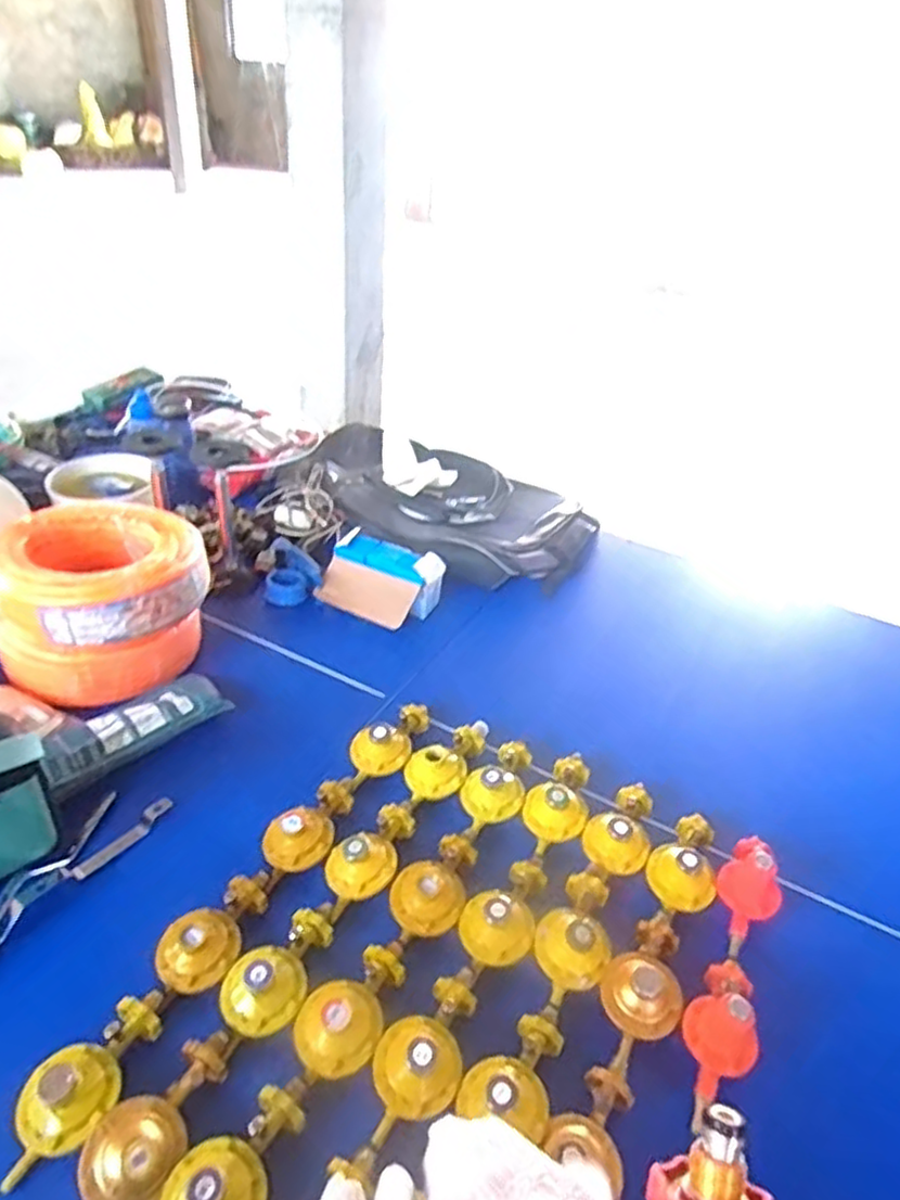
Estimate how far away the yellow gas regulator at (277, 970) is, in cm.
77.4
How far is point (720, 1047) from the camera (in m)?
0.70
